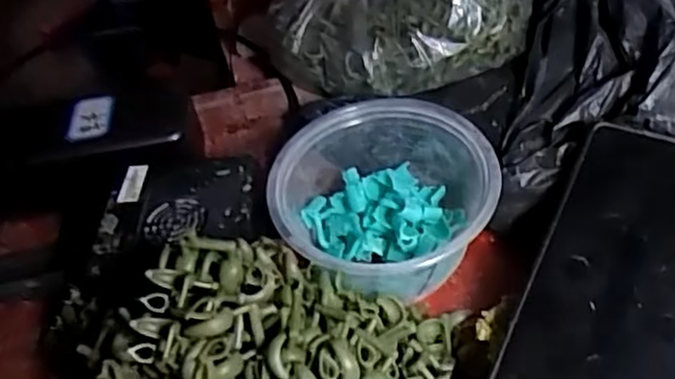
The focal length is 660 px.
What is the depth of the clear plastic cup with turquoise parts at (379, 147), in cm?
35.3
